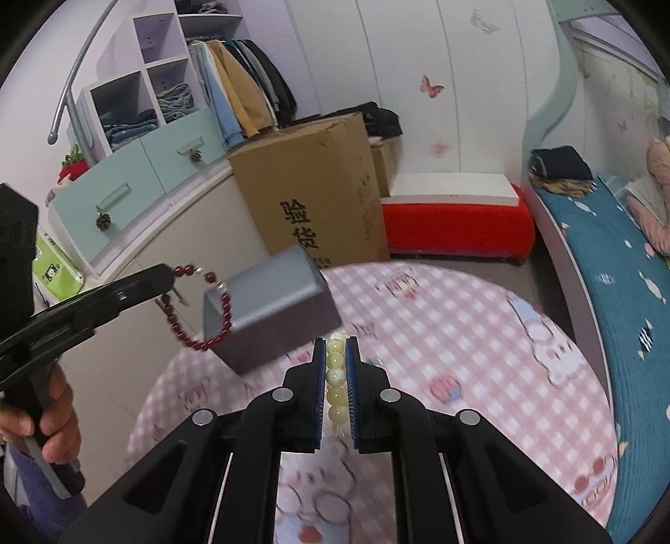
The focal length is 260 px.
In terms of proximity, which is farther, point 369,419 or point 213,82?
point 213,82

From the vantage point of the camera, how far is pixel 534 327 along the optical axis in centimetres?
21.8

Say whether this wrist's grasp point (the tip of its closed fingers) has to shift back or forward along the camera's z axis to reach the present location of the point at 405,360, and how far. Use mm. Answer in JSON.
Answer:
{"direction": "forward", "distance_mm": 114}

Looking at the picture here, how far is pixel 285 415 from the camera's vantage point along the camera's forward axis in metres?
0.071

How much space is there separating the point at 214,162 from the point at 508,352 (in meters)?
1.123

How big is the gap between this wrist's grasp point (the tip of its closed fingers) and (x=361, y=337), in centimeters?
15.3

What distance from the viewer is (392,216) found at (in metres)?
1.190

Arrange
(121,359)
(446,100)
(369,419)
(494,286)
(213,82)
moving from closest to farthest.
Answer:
(369,419) < (494,286) < (121,359) < (213,82) < (446,100)

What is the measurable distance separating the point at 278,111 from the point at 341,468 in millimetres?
1386

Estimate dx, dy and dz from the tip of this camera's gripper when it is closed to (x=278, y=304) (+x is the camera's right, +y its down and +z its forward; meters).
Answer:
(-0.058, -0.014, 0.121)

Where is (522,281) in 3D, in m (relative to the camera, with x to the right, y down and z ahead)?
(0.932, 0.006, 1.054)

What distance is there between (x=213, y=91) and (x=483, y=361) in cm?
119.6

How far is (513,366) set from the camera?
200mm

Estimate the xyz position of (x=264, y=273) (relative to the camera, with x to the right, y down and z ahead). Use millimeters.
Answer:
(-86, -8, 304)

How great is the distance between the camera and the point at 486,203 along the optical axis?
101.3 centimetres

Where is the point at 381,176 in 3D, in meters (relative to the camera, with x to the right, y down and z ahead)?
(0.210, -0.481, 1.120)

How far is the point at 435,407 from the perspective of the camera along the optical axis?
0.199 m

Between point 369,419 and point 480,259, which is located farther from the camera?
point 480,259

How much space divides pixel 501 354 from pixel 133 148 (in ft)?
3.381

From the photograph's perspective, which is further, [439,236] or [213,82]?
[439,236]

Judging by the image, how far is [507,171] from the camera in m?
1.114

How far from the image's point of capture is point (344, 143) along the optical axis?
729 mm

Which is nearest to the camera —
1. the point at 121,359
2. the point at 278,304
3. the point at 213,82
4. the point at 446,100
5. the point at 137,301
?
the point at 137,301

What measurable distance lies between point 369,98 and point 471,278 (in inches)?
49.56

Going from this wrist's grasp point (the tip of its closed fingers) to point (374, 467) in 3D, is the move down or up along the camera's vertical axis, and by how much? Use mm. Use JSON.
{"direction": "down", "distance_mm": 120}

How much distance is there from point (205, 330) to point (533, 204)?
138.8 cm

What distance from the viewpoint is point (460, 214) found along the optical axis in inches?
41.63
